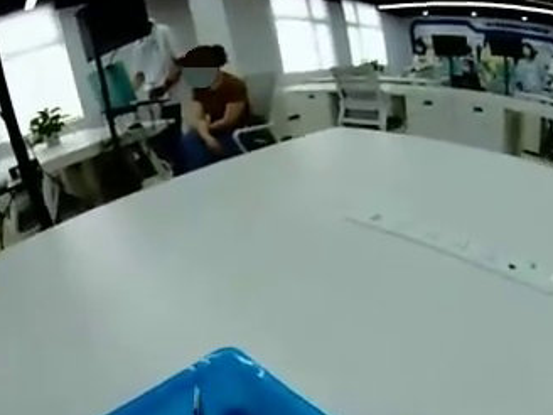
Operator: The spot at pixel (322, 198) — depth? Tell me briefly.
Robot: About 568 mm.
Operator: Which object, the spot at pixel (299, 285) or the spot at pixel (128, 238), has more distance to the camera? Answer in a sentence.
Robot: The spot at pixel (128, 238), it's more distant.
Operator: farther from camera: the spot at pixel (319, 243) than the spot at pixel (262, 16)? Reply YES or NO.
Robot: NO
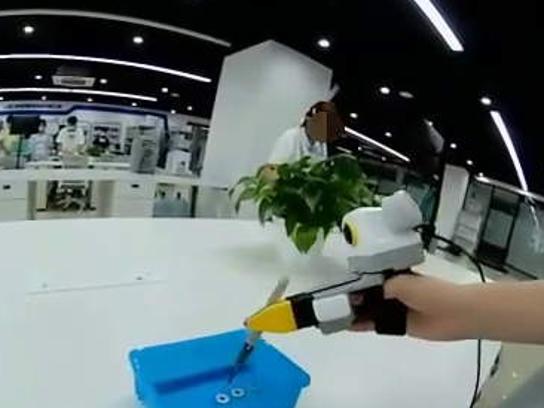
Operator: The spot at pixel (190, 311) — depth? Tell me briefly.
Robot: About 496 mm.
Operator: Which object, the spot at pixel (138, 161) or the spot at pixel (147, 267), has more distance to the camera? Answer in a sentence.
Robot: The spot at pixel (138, 161), it's more distant.
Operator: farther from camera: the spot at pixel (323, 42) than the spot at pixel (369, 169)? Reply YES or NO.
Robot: NO
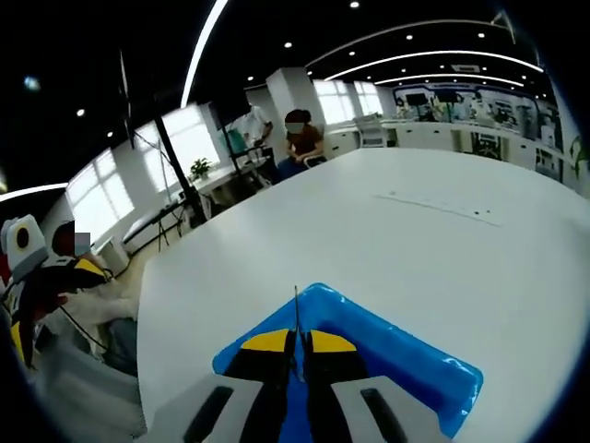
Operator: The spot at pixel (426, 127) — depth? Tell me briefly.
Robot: About 1666 mm.
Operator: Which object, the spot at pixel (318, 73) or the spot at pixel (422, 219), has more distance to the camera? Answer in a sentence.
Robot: The spot at pixel (318, 73), it's more distant.
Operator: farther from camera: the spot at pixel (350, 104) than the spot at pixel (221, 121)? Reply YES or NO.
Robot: YES
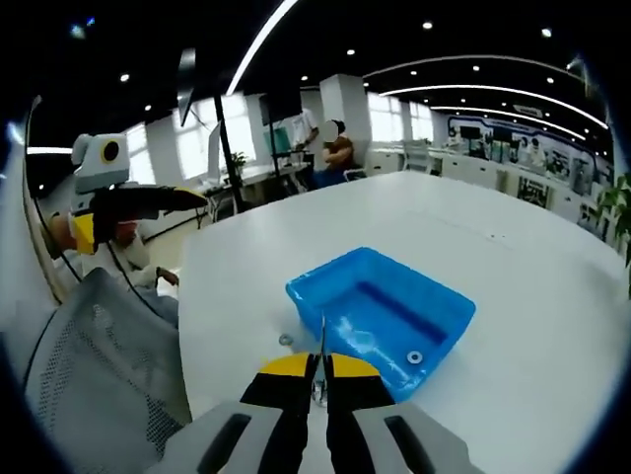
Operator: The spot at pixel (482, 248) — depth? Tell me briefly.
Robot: About 311 mm.
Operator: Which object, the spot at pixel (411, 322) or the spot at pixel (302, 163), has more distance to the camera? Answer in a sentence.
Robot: The spot at pixel (302, 163), it's more distant.
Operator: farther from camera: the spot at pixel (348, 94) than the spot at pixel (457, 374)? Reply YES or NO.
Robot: YES
